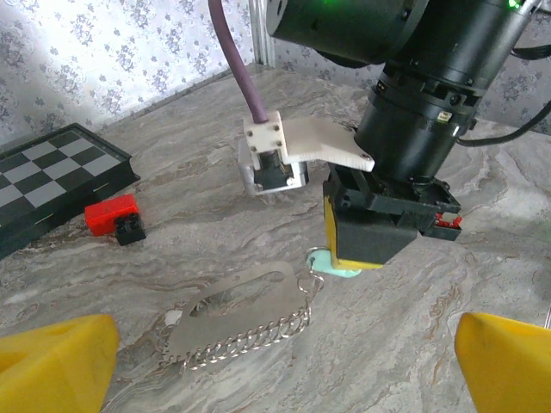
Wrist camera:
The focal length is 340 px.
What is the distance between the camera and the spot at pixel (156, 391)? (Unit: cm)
about 29 centimetres
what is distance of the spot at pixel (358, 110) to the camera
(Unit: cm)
about 64 centimetres
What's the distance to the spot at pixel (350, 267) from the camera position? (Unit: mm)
about 244 millimetres
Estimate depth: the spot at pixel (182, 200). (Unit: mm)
about 475 millimetres
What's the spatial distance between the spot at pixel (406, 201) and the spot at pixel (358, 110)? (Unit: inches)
about 20 inches
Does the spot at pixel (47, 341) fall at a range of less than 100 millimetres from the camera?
yes
